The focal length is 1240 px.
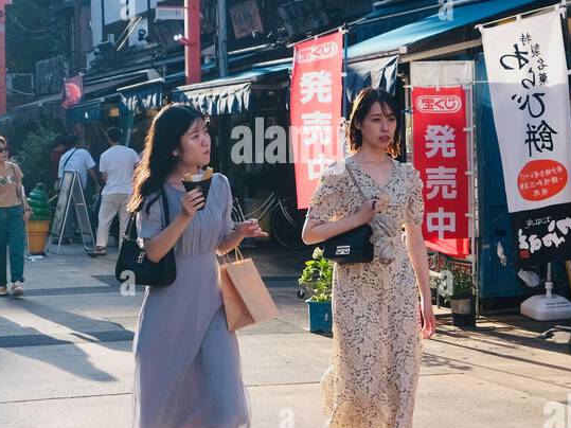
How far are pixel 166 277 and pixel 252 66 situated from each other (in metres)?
16.2

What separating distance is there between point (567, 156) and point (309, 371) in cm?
269

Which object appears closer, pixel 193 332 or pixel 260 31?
pixel 193 332

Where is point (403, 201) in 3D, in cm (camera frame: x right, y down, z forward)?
(58, -6, 606)

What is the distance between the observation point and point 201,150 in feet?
18.5

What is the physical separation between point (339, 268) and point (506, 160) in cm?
436

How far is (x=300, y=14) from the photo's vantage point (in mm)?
21888

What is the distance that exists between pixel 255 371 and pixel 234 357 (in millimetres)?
3959

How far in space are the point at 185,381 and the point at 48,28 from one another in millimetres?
38646

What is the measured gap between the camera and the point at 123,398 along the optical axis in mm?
8530

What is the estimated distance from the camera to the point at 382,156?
20.3 ft

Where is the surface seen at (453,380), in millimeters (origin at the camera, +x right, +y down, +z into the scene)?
(1249, 1237, 9196)

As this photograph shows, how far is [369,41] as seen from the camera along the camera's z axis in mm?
14509

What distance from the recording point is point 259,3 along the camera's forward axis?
23.8 metres

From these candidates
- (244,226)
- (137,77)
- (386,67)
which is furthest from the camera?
(137,77)

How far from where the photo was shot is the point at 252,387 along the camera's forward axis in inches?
354

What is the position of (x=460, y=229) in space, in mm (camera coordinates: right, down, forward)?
(1647, 144, 11664)

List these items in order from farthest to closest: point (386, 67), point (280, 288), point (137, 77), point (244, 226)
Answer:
point (137, 77)
point (280, 288)
point (386, 67)
point (244, 226)

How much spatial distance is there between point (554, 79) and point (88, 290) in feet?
23.2

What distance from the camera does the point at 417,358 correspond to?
6076 millimetres

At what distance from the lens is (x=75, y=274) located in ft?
55.4

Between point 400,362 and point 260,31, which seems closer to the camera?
point 400,362

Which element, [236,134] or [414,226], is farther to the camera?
[236,134]
